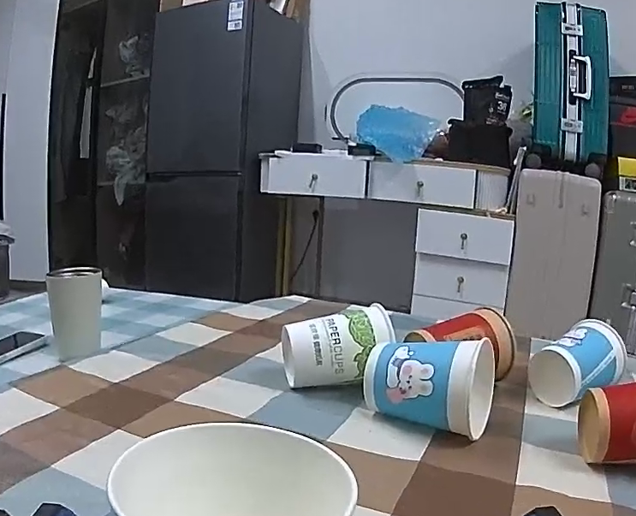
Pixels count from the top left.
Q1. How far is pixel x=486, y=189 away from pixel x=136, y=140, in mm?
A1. 1663

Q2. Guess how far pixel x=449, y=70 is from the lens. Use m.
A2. 2.233

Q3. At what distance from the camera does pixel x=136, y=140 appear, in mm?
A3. 2478

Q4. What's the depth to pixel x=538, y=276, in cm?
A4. 172.6

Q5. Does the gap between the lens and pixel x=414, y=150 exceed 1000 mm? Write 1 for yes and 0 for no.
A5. 1

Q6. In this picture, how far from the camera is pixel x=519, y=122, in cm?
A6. 188.4

